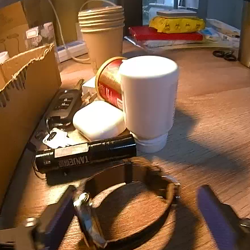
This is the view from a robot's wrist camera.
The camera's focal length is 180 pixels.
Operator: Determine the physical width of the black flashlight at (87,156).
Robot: I'd estimate 17 millimetres.
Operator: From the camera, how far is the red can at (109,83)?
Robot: About 169 millimetres.
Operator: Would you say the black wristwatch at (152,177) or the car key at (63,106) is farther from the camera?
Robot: The car key sits farther back.
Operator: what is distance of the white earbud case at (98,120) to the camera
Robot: I'd estimate 161 millimetres.
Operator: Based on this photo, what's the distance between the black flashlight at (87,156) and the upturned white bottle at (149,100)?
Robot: I'd say 64 millimetres.
